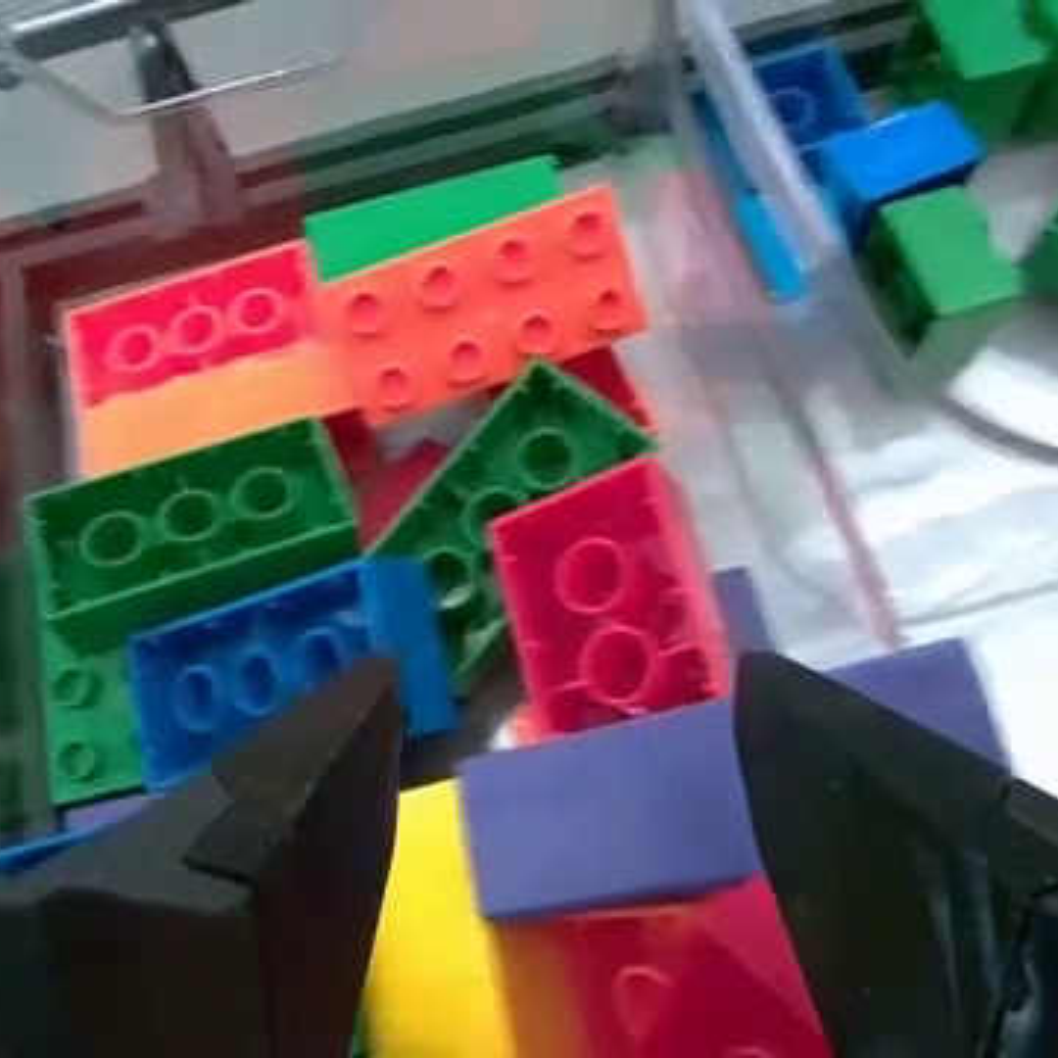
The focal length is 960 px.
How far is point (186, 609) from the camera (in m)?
0.20
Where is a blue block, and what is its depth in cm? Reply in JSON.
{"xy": [221, 665], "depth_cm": 18.8}
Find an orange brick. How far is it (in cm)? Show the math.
Location: (515, 292)
Opposite edges: (340, 361), (627, 255)
Apparent span = √((627 − 340)² + (361 − 255)²) = 306 px
Physical span ≈ 6.5 cm
Depth = focal length × physical span / apparent span = 960 × 6.5 / 306 = 20.4 cm
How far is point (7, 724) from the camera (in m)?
0.22
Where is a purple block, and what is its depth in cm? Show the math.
Location: (606, 809)
Opposite edges: (591, 733), (623, 904)
Apparent span = √((623 − 591)² + (904 − 733)²) = 174 px
Physical span ≈ 2.4 cm
Depth = focal length × physical span / apparent span = 960 × 2.4 / 174 = 13.2 cm
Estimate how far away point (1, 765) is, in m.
0.22
